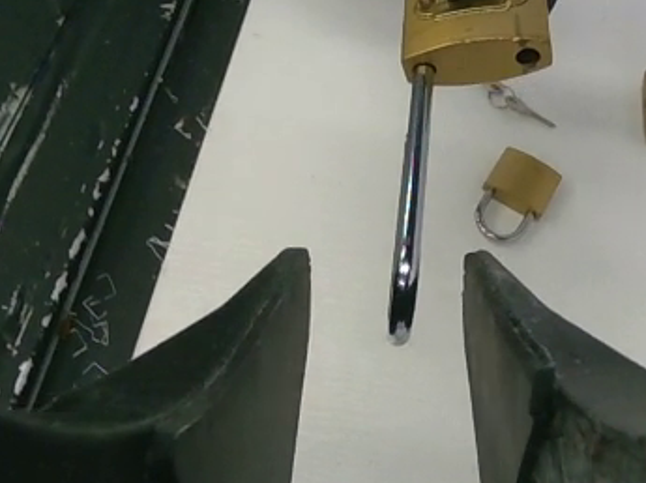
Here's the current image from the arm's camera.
The extra depth of the point at (596, 94) over the point at (420, 352) is 8 cm.
The vector from the point at (555, 96) to the point at (188, 49) has a length of 24 cm.
In camera coordinates, the point at (253, 261) has a depth of 39 cm.
The distance between the lens and the point at (611, 124) is 44 cm.
